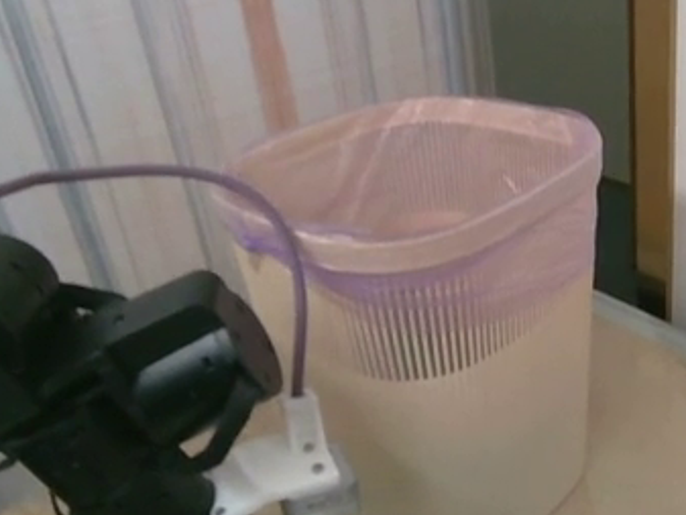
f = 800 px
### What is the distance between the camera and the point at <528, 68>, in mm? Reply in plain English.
Roughly 2787 millimeters from the viewpoint.

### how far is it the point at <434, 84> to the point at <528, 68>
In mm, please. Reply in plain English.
About 1958 millimeters.

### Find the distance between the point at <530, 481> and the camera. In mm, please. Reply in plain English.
Roughly 589 millimeters.

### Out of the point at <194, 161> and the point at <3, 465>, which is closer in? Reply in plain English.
The point at <3, 465> is in front.

